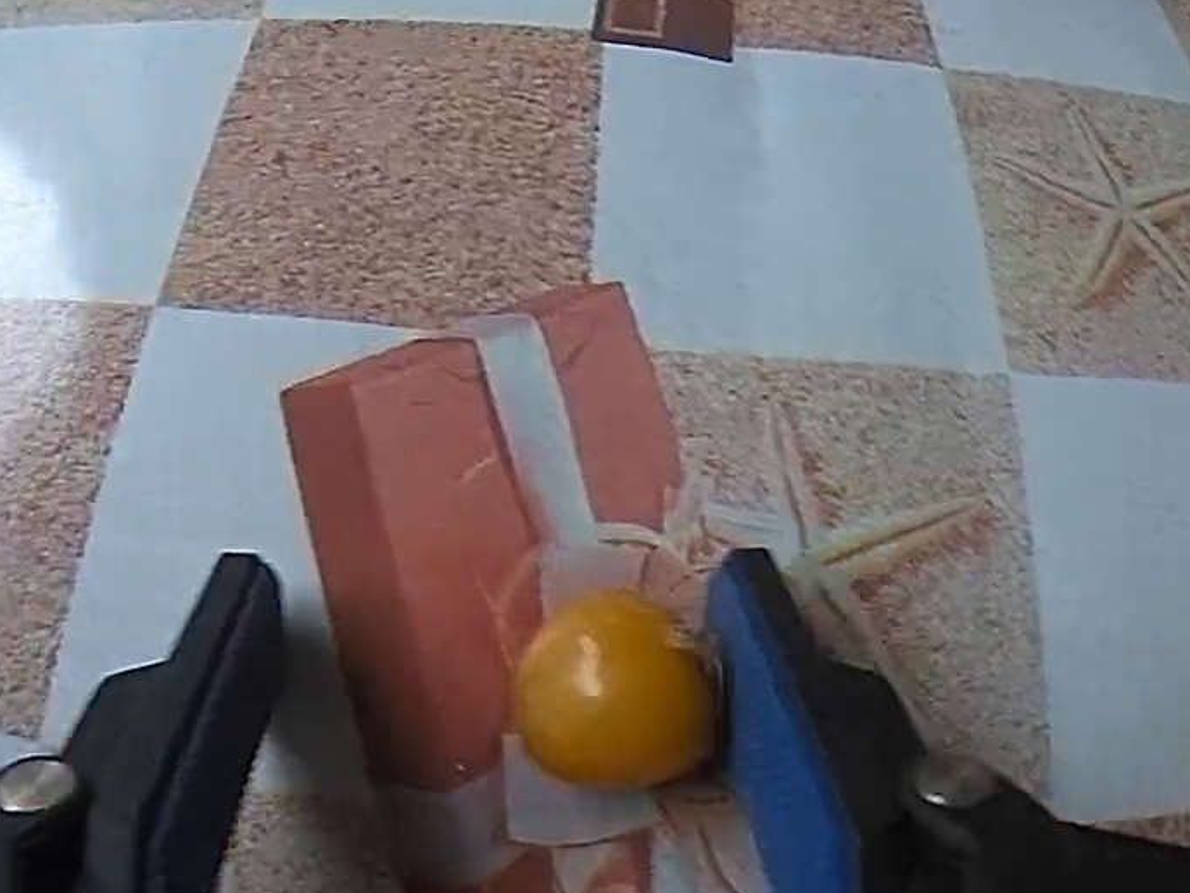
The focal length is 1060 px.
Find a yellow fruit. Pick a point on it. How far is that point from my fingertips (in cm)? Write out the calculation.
Where the fingertips would meet: at (498, 607), depth ≈ 12.9 cm
Yellow fruit: at (615, 686), depth ≈ 10.3 cm
Forward = object depth - fingertip depth = 10.3 - 12.9 = -2.6 cm
Right of the fingertips ≈ 1.2 cm
Down from the fingertips ≈ 0.1 cm
Total distance = √(forward² + right² + down²) = √((-2.6)² + 1.2² + 0.1²) = 2.9 cm
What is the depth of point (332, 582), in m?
0.130
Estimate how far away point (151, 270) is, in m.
0.159
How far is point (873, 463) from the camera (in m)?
0.137
